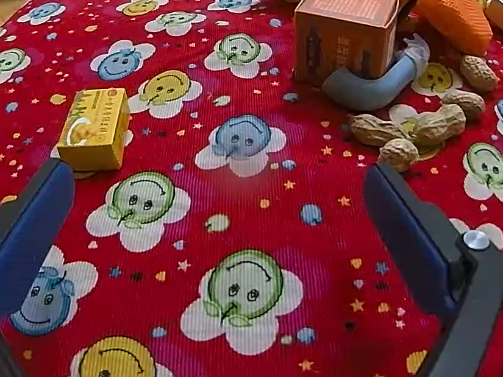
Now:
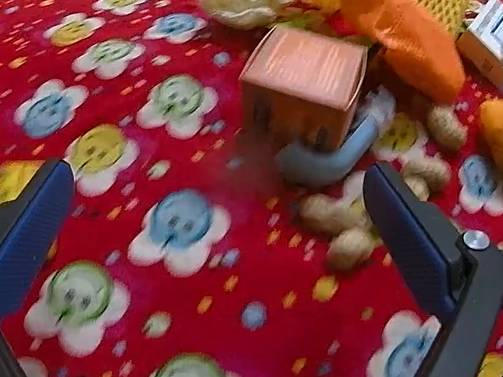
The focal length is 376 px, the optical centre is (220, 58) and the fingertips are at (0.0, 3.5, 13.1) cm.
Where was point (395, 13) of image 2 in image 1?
out of view
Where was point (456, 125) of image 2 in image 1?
[487, 68]
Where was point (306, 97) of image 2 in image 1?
[348, 19]
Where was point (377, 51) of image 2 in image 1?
[410, 6]
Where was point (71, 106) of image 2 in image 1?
[141, 58]
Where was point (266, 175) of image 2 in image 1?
[319, 104]
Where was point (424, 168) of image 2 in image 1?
[460, 96]
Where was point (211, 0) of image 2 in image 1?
out of view
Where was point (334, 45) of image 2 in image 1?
out of view
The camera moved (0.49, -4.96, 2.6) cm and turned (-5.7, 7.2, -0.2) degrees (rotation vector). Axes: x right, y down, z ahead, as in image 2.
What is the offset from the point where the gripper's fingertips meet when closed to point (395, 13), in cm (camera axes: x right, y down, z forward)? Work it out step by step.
In image 1: out of view, so can't triangulate
Depth by eye ≈ 18.4 cm
Right of the camera ≈ 9.3 cm
Down from the camera ≈ -2.4 cm
From the fingertips = (right, down, depth) − fingertips = (9.3, -2.4, 18.4) − (0.0, 3.5, 13.1) = (9.3, -5.9, 5.3) cm
Between the fingers? no
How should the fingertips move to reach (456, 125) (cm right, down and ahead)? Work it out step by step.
In image 1: (487, 68)
Lens distortion: too large to triangulate
Depth by eye ≈ 17.7 cm
Right of the camera ≈ 13.1 cm
Down from the camera ≈ 3.7 cm
From the fingertips = (right, down, depth) − fingertips = (13.1, 3.7, 17.7) − (0.0, 3.5, 13.1) = (13.1, 0.2, 4.6) cm
Between the fingers? no
